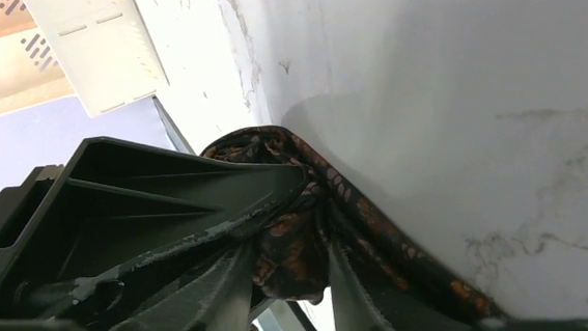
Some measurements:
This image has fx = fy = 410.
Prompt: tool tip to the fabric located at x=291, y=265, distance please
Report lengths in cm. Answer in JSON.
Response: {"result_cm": 0.6}

